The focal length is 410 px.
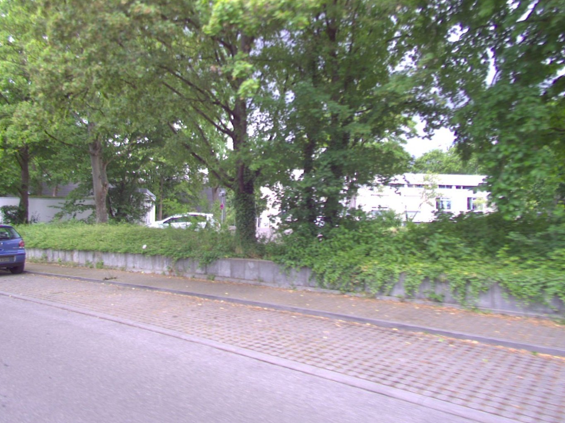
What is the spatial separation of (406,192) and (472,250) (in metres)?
1.73

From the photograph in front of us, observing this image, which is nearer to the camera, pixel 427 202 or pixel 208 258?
pixel 208 258

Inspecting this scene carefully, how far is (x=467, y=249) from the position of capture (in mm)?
7128

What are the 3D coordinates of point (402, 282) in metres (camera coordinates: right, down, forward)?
(1.96, 1.14, 6.96)

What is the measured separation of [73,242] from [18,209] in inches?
621

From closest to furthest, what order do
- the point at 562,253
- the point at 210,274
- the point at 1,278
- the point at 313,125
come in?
the point at 562,253 < the point at 313,125 < the point at 210,274 < the point at 1,278

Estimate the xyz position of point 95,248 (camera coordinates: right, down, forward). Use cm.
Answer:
(-581, 111, 1242)

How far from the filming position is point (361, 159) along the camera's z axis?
810 centimetres

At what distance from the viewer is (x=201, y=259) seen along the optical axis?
979 centimetres

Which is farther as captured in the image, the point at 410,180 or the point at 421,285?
the point at 410,180

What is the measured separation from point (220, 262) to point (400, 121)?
542cm

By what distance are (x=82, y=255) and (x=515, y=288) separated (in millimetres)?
11700

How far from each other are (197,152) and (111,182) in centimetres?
1297

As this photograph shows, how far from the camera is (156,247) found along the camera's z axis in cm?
1129

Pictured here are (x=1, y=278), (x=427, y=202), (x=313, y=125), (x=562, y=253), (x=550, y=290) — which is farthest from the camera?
(x=427, y=202)

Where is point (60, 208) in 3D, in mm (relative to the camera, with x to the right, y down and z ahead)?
(-14487, -177, 25904)

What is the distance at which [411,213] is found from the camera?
50.5 meters

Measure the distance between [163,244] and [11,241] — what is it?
4.25 m

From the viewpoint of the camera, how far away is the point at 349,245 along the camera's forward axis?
8126mm

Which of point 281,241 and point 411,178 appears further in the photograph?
point 281,241

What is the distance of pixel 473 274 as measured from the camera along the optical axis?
6411 millimetres

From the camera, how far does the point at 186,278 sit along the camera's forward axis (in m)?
10.0

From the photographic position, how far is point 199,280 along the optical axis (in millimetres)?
9704
